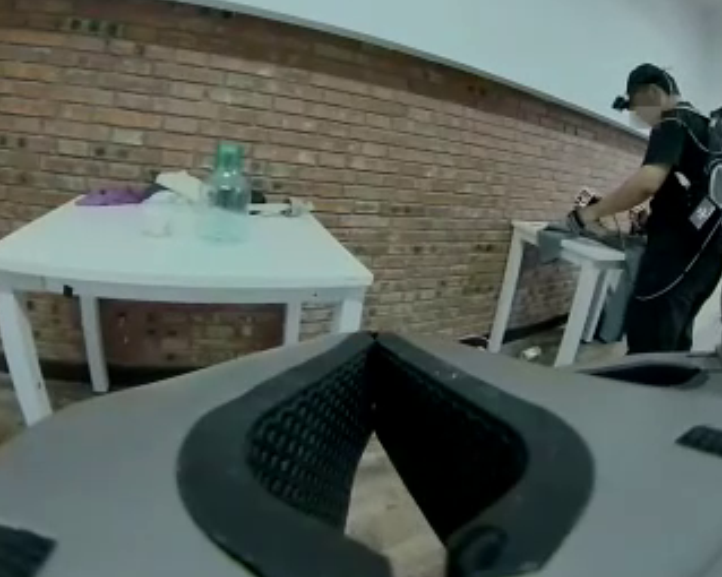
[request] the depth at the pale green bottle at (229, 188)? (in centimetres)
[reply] 75.7 cm.
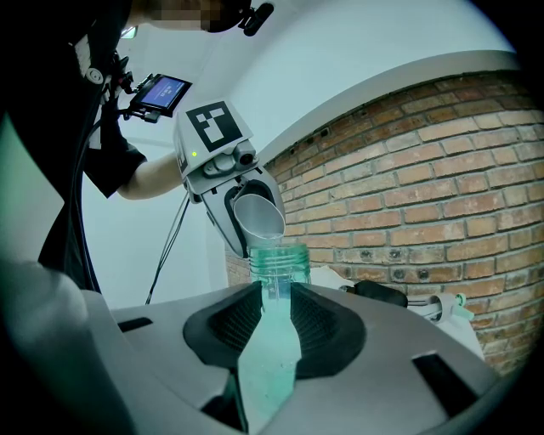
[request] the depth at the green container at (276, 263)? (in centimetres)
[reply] 11.0 cm.
